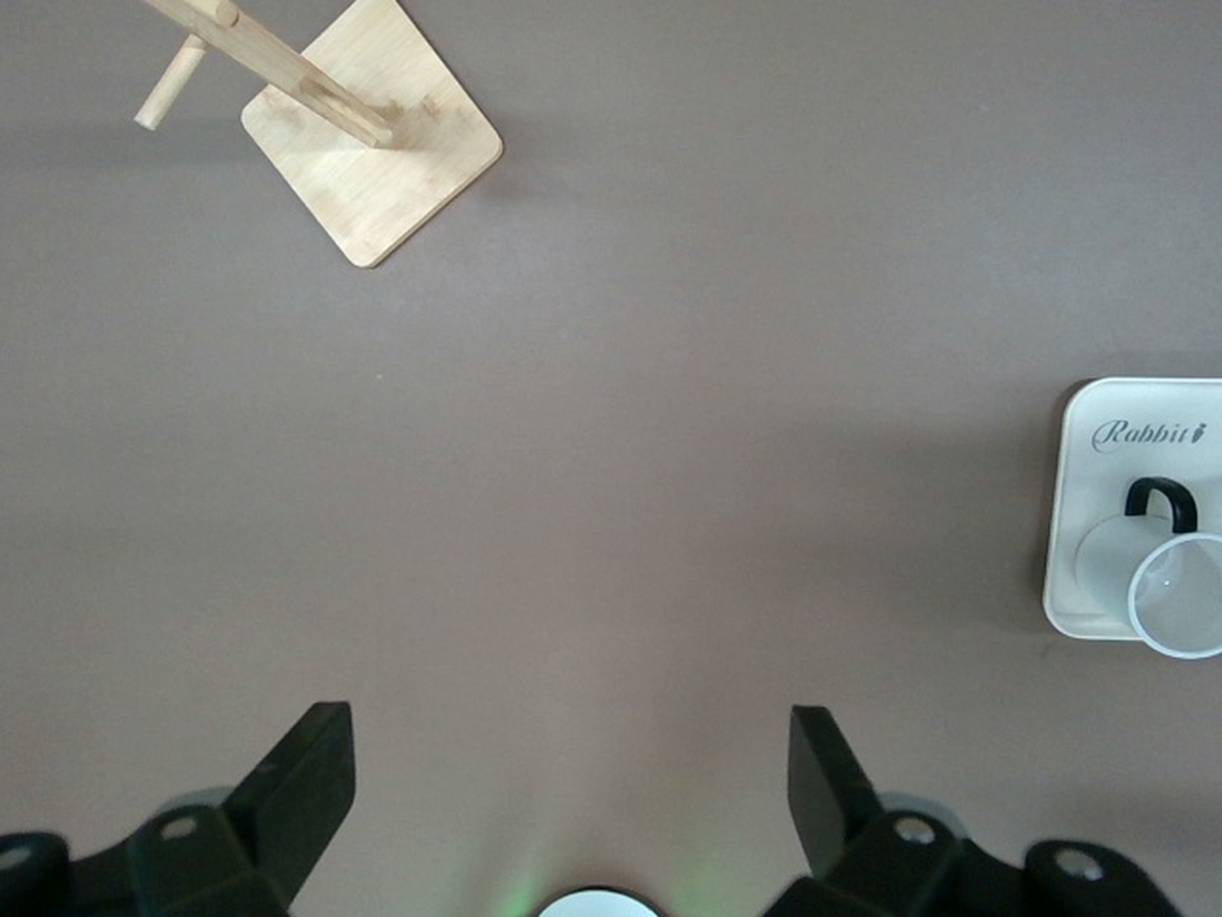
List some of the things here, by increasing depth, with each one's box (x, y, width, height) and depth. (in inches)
1. wooden mug rack: [136, 0, 366, 267], 21.2 in
2. white rectangular tray: [1044, 378, 178, 262], 23.7 in
3. white mug: [1075, 478, 147, 181], 23.9 in

